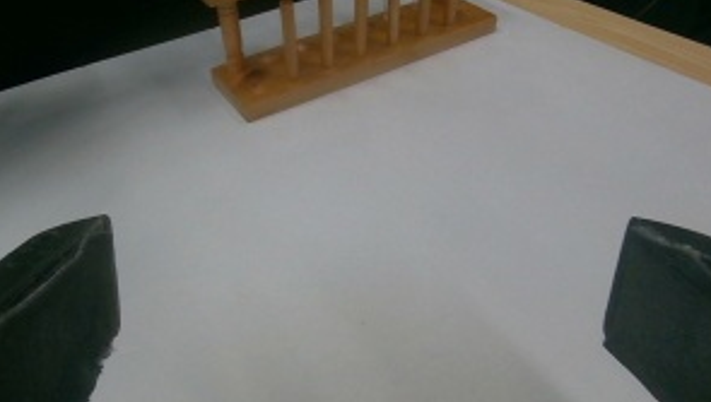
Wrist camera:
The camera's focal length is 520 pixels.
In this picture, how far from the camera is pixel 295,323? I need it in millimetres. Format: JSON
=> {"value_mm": 251}
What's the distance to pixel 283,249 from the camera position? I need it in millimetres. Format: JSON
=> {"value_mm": 287}
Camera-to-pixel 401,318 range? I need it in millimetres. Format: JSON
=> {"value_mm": 253}
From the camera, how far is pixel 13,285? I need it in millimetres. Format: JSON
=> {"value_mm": 64}
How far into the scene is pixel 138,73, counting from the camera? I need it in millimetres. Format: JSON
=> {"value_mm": 434}
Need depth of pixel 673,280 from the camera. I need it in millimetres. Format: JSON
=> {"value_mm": 80}
